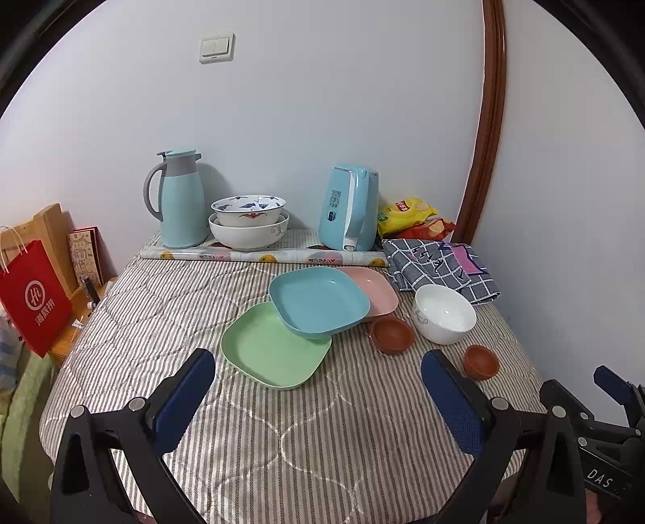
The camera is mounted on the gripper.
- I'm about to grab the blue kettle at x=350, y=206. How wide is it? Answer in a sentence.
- The real-world width of the blue kettle at x=350, y=206 is close to 0.131 m.
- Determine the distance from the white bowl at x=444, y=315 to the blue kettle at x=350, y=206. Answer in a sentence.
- Measured in 3D, the distance from the white bowl at x=444, y=315 to the blue kettle at x=350, y=206 is 0.295 m.
